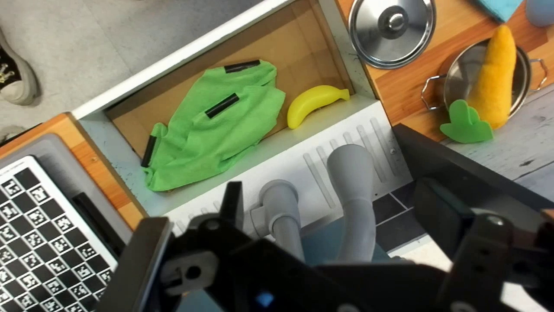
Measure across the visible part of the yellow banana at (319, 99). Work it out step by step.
True size ~ 8.2 cm
Edges: (287, 116), (338, 89)
Apparent size = sqrt((338 - 287)**2 + (116 - 89)**2) = 58 px
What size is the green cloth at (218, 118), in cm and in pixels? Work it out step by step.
True size ~ 25.3 cm
Edges: (149, 189), (272, 65)
Apparent size = sqrt((272 - 149)**2 + (189 - 65)**2) = 175 px
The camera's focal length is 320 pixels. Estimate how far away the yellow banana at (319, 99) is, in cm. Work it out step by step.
Depth = focal length * true size / apparent size = 320 * 8.2 / 58 = 45.2 cm
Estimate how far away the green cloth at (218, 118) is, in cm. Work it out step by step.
Depth = focal length * true size / apparent size = 320 * 25.3 / 175 = 46.3 cm
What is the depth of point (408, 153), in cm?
37.8
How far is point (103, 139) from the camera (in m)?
0.42
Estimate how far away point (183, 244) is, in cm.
11.1
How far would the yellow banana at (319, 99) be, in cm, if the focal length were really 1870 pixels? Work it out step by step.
Depth = focal length * true size / apparent size = 1870 * 8.2 / 58 = 264.4 cm
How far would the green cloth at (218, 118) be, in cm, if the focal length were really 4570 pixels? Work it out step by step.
Depth = focal length * true size / apparent size = 4570 * 25.3 / 175 = 660.7 cm
